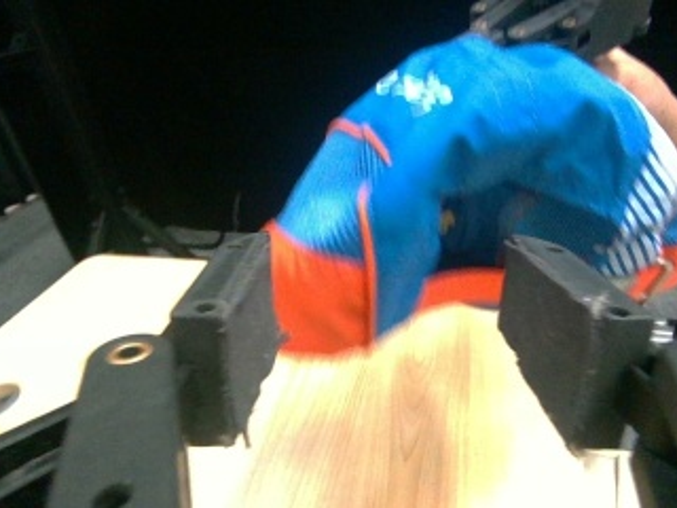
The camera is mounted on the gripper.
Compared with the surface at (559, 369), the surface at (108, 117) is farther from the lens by 53.1 in.
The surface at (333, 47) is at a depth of 50.0 in.
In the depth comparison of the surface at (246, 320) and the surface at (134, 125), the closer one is the surface at (246, 320).
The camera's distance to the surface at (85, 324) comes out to 20.6 in.
